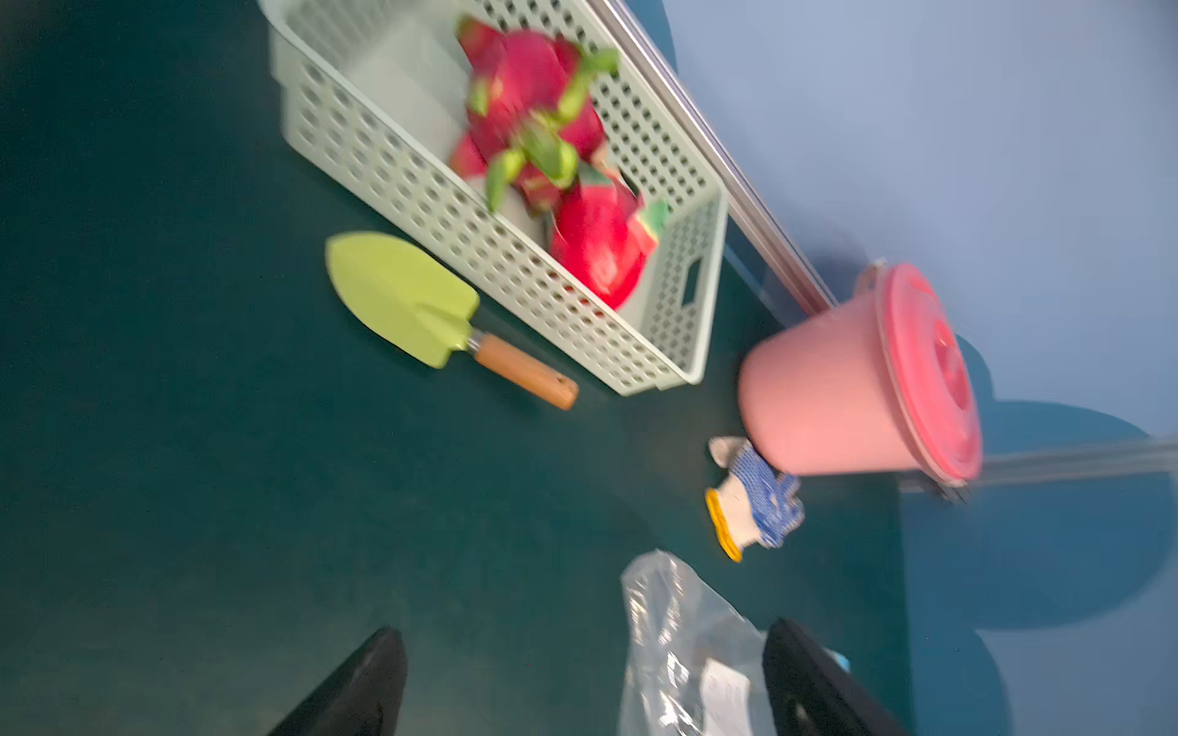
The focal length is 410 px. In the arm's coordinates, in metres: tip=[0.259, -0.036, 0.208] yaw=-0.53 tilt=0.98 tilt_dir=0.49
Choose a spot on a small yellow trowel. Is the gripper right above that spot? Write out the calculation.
Small yellow trowel: pixel (399, 289)
Going straight down, the gripper lands at: (377, 570)
Error right in the image ≈ -0.012 m, after correcting for the viewing angle (in raw pixels, the point is right of the landing spot)
Error up in the image ≈ 0.165 m
Image right, in the arm's axes = (cos(yaw), sin(yaw)) = (cos(-0.53), sin(-0.53)) = (0.863, -0.506)
Image up, in the arm's axes = (-sin(yaw), cos(yaw)) = (0.506, 0.863)
Move = error right × image right + error up × image up = -0.012 × (0.863, -0.506) + 0.165 × (0.506, 0.863) = (0.073, 0.148) m
New position = tip + move = (0.259, -0.036) + (0.073, 0.148) = (0.332, 0.112) m
Distance to move = √(0.073² + 0.148²) = 0.165 m
Lined up (within 0.02 m)? 0.165 ≥ 0.02, so no
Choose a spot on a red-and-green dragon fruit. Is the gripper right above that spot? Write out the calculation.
Red-and-green dragon fruit: pixel (607, 228)
Going straight down, the gripper lands at: (377, 570)
Error right in the image ≈ 0.114 m
Error up in the image ≈ 0.228 m
Image right, in the arm's axes = (cos(yaw), sin(yaw)) = (cos(-0.53), sin(-0.53)) = (0.863, -0.506)
Image up, in the arm's axes = (-sin(yaw), cos(yaw)) = (0.506, 0.863)
Move = error right × image right + error up × image up = 0.114 × (0.863, -0.506) + 0.228 × (0.506, 0.863) = (0.214, 0.139) m
New position = tip + move = (0.259, -0.036) + (0.214, 0.139) = (0.473, 0.103) m
Distance to move = √(0.214² + 0.139²) = 0.255 m
Lined up (within 0.02 m)? 0.255 ≥ 0.02, so no
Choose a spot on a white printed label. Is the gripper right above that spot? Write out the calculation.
White printed label: pixel (726, 686)
Going straight down, the gripper lands at: (377, 570)
Error right in the image ≈ 0.301 m
Error up in the image ≈ -0.105 m
Image right, in the arm's axes = (cos(yaw), sin(yaw)) = (cos(-0.53), sin(-0.53)) = (0.863, -0.506)
Image up, in the arm's axes = (-sin(yaw), cos(yaw)) = (0.506, 0.863)
Move = error right × image right + error up × image up = 0.301 × (0.863, -0.506) + (-0.105) × (0.506, 0.863) = (0.207, -0.243) m
New position = tip + move = (0.259, -0.036) + (0.207, -0.243) = (0.466, -0.279) m
Distance to move = √(0.207² + (-0.243)²) = 0.319 m
Lined up (within 0.02 m)? 0.319 ≥ 0.02, so no
